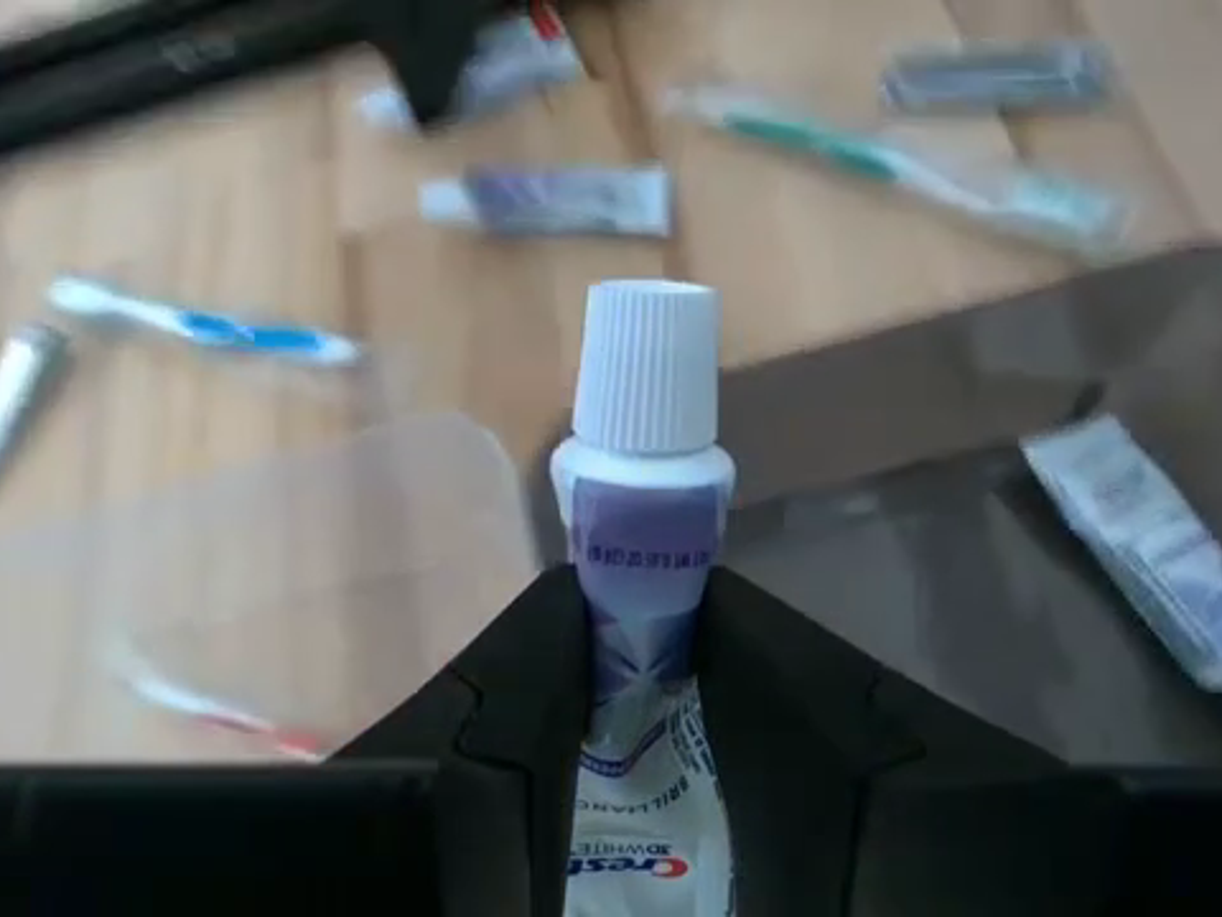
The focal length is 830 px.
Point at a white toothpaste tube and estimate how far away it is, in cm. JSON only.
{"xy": [1129, 513], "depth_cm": 23.1}
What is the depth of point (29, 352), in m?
0.37
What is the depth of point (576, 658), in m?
0.09
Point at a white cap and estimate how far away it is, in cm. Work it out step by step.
Pixel: (647, 378)
Edges: (644, 452), (648, 282)
Apparent span = √((648 − 644)² + (452 − 282)²) = 170 px
True span ≈ 1.8 cm
Depth = focal length × true span / apparent span = 830 × 1.8 / 170 = 8.8 cm
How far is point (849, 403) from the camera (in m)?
0.23
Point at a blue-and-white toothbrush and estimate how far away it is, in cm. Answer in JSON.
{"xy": [82, 296], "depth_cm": 37.0}
